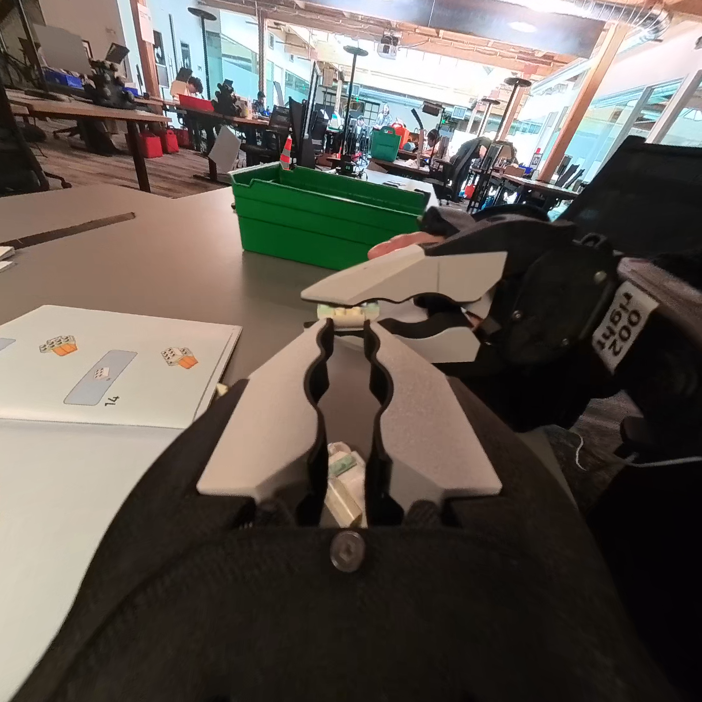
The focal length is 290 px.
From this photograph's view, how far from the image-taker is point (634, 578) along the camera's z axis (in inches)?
6.68

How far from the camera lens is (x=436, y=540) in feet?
0.170

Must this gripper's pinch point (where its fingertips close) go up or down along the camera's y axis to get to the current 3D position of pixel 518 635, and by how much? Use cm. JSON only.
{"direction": "down", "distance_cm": 5.5}

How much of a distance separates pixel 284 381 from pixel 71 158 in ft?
17.770

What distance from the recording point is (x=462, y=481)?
66 millimetres

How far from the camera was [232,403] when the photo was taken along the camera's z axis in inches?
3.37

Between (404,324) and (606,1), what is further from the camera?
(606,1)

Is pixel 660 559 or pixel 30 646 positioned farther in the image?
pixel 660 559

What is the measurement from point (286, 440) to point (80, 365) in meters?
0.228

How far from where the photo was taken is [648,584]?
0.163 metres

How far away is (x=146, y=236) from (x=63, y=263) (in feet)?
0.403

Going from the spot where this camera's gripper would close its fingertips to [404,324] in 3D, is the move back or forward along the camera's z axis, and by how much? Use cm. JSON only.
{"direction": "forward", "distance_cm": 2.0}

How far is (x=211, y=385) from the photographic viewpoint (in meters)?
0.223

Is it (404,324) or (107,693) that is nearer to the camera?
(107,693)

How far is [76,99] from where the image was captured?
236.8 centimetres

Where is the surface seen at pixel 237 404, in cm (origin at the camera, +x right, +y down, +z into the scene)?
(-3.3, 1.5, 8.5)

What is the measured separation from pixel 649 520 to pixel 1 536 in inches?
13.75

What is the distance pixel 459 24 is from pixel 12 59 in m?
5.703

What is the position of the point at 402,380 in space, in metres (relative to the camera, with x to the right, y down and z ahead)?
(0.017, 0.009, 0.095)

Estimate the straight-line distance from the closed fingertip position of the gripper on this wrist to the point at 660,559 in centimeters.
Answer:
22.5

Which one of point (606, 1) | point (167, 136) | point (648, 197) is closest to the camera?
point (648, 197)

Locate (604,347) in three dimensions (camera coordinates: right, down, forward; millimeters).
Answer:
(133, -2, 154)

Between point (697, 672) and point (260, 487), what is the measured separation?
21.9 centimetres

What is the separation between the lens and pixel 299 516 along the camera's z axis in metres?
0.163

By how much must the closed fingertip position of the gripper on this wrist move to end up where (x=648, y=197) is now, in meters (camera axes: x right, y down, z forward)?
(0.673, -0.333, 0.515)

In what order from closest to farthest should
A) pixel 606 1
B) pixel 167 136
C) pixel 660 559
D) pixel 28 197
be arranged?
pixel 660 559 < pixel 28 197 < pixel 606 1 < pixel 167 136

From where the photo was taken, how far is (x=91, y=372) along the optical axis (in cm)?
21.1
